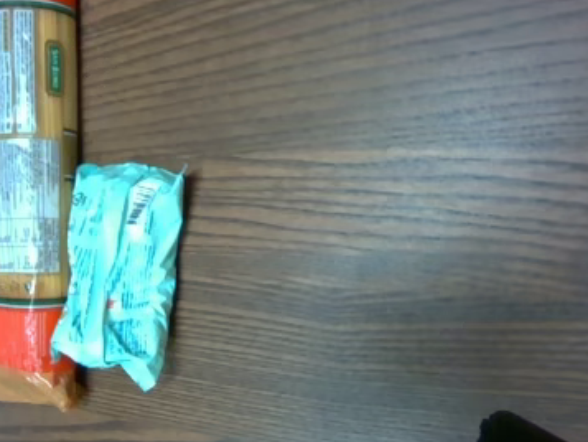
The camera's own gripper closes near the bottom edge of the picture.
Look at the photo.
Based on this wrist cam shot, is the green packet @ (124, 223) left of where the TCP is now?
Yes.
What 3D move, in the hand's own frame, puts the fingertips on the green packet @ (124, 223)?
Left: 5.8 cm; down: 4.7 cm; forward: 20.9 cm.
